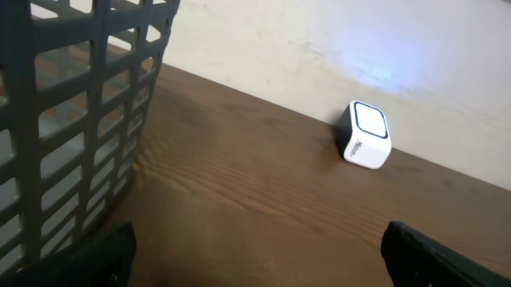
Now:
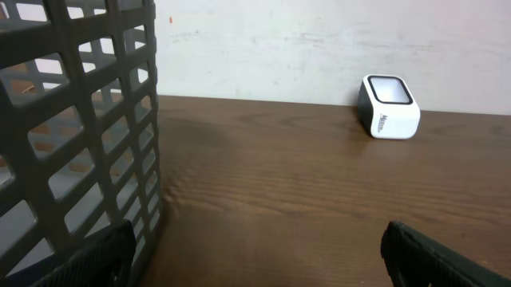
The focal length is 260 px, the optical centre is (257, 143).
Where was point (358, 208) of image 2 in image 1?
[317, 222]
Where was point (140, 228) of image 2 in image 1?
[105, 190]
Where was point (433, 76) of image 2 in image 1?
[408, 119]
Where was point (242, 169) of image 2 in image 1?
[216, 156]
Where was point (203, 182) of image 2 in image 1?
[174, 158]
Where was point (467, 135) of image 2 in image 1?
[422, 179]
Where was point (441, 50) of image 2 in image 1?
[422, 98]
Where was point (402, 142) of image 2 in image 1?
[368, 171]
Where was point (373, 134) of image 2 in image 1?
[345, 156]
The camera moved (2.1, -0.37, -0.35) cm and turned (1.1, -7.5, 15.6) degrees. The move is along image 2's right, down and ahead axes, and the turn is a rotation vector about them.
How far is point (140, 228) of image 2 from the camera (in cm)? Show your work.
Same point in image 1: (105, 190)
Lens distortion: small
Corrected for the turn = (105, 190) rotated by (-1.1, 7.5, -15.6) degrees = (164, 225)
Parallax in x = 164 − 140 = 24 px
Pixels from centre = 164 − 257 = -93 px
Depth = (focal length × move right − pixels from centre × move ahead) / parallax = (260 × 2.1 − (-93) × (-0.35)) / 24 = (546 − 32.55) / 24 = 513.45 / 24 = 21.4 cm
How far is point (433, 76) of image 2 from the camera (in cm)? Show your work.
Same point in image 1: (408, 119)
Lens distortion: small
Corrected for the turn = (408, 119) rotated by (-1.1, 7.5, -15.6) degrees = (444, 74)
Parallax in x = 444 − 433 = 11 px
Pixels from centre = 444 − 257 = 187 px
Depth = (focal length × move right − pixels from centre × move ahead) / parallax = (260 × 2.1 − 187 × (-0.35)) / 11 = (546 − (-65.45)) / 11 = 611.45 / 11 = 55.6 cm
